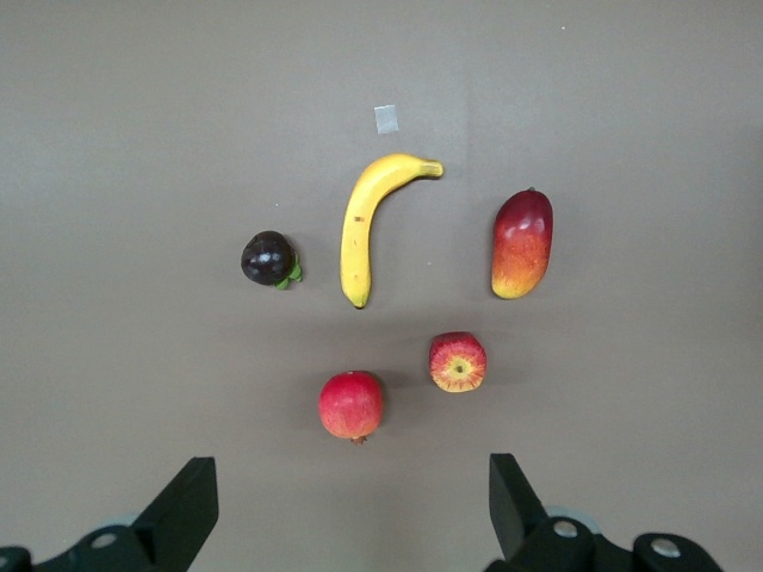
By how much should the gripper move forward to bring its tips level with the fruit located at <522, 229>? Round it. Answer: 0.33 m
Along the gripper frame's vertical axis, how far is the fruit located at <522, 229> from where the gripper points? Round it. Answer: up by 0.10 m
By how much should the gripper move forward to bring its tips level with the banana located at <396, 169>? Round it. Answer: 0.36 m
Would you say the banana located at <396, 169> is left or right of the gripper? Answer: right
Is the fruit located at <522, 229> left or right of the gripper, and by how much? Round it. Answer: right by 0.15 m
